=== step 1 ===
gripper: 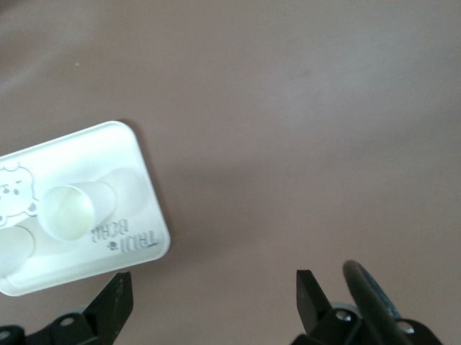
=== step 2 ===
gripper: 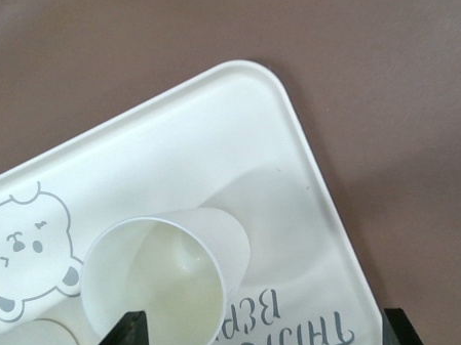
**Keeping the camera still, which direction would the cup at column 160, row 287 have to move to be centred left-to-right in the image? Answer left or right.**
right

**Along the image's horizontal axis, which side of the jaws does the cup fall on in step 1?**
left

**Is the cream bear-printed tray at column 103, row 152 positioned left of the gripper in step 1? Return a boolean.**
True

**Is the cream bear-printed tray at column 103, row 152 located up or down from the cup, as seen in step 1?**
up

